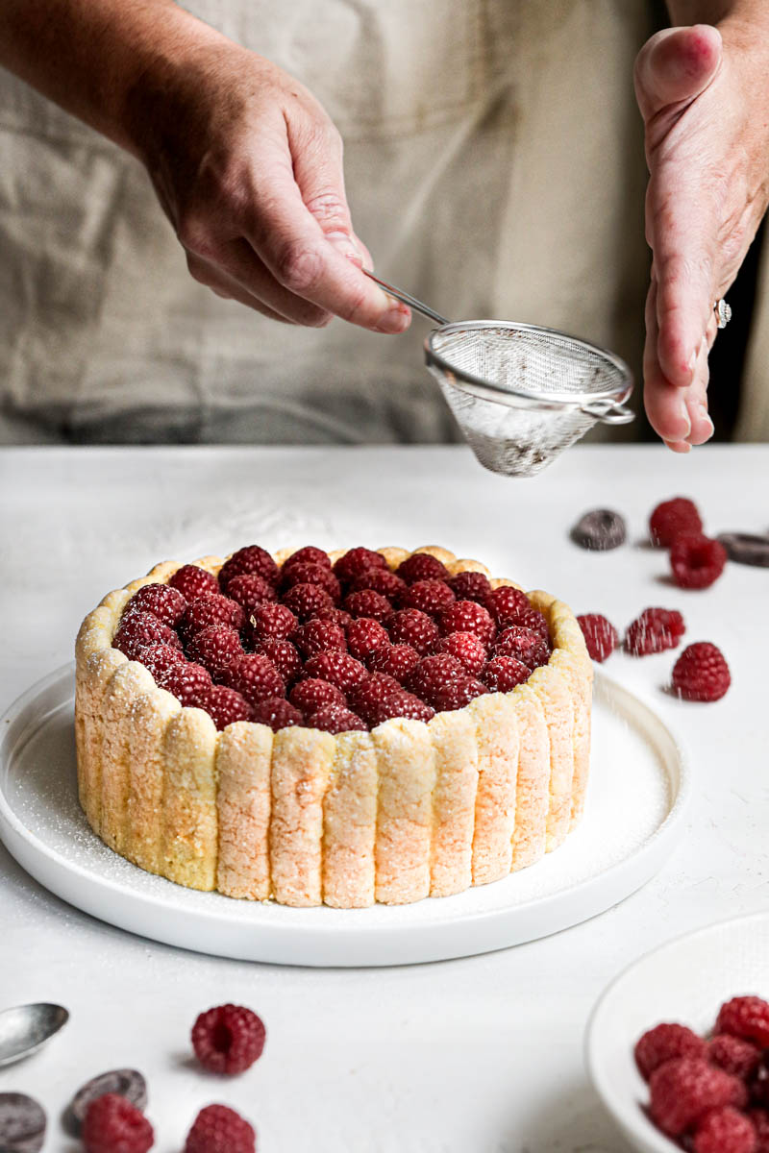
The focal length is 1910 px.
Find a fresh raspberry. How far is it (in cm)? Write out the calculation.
Pixel: (689, 1093)
Opposite edges: (649, 1106), (737, 1078)
Span in pixels = √((737 - 649)² + (1106 - 1078)²) = 92 px
Actual span ≈ 2.7 cm
Distance from the camera = focal length · actual span / span in pixels = 1910 · 2.7 / 92 = 56.1 cm
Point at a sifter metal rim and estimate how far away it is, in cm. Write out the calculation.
Pixel: (537, 399)
Opposite edges: (424, 348), (628, 397)
Span in pixels = √((628 - 424)² + (397 - 348)²) = 210 px
Actual span ≈ 7.7 cm
Distance from the camera = focal length · actual span / span in pixels = 1910 · 7.7 / 210 = 70.0 cm
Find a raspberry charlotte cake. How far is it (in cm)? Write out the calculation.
Pixel: (331, 725)
Opposite edges: (75, 719), (587, 728)
Span in pixels = √((587 - 75)² + (728 - 719)²) = 512 px
Actual span ≈ 18.9 cm
Distance from the camera = focal length · actual span / span in pixels = 1910 · 18.9 / 512 = 70.5 cm
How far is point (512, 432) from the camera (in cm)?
72.3
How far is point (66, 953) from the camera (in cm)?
66.2
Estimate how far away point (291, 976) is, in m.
0.656
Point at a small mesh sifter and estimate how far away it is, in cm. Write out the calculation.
Pixel: (521, 387)
Opposite edges: (367, 272), (625, 422)
Span in pixels = √((625 - 367)² + (422 - 272)²) = 298 px
Actual span ≈ 11.8 cm
Distance from the camera = focal length · actual span / span in pixels = 1910 · 11.8 / 298 = 75.6 cm
